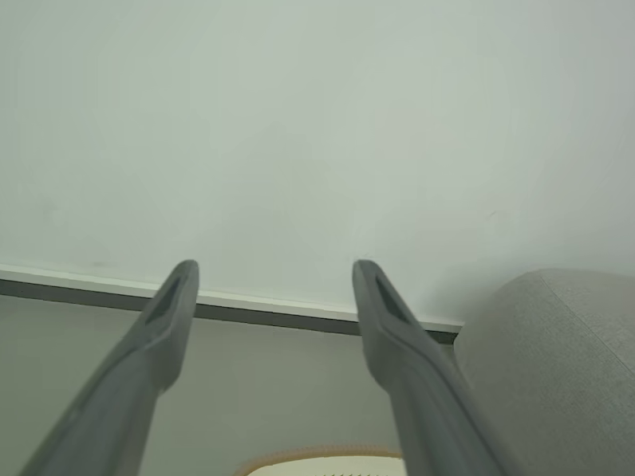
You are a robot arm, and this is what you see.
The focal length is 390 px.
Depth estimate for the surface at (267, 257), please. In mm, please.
Around 707 mm.
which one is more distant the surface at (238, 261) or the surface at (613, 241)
The surface at (613, 241) is more distant.
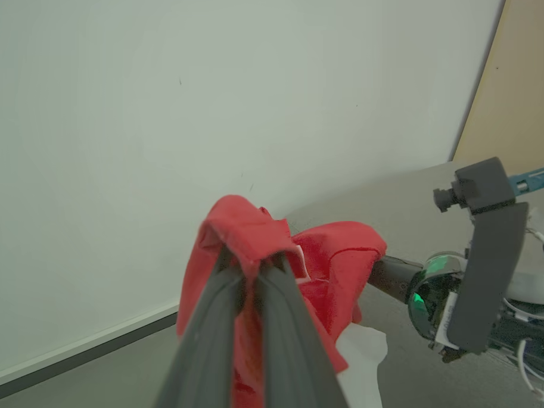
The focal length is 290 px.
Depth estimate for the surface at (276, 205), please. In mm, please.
Around 807 mm.
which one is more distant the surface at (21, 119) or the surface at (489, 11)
The surface at (489, 11) is more distant.
